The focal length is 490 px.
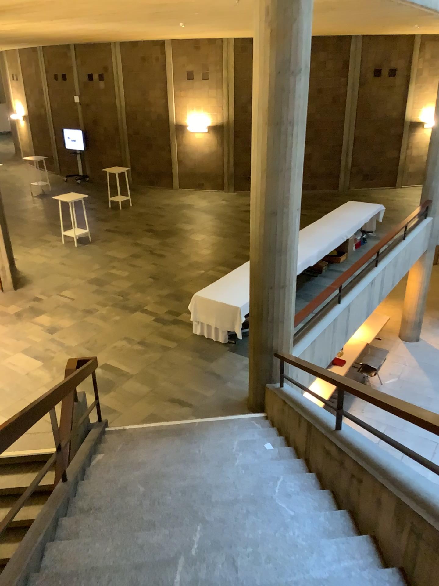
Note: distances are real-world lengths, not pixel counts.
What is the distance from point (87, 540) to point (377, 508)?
1.73m

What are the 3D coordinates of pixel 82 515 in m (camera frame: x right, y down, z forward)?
(-0.93, 1.56, 3.32)

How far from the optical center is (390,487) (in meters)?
2.59

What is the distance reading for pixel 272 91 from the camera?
452 cm

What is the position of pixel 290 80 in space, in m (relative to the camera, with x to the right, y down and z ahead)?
(0.66, -1.91, 4.50)

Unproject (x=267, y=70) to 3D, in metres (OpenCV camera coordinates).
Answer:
(0.45, -1.98, 4.48)

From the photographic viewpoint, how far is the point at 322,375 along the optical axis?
134 inches

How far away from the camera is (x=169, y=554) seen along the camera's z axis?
9.05 ft

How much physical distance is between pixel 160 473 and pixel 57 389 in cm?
128

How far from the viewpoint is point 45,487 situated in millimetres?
3471

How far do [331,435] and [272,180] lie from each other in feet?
8.14

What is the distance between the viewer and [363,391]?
2879mm

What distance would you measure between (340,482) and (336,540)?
19.7 inches

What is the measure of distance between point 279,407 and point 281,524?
1.79 m

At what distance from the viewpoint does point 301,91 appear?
4.61m

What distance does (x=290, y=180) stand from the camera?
4.75 meters

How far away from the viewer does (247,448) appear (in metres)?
4.59
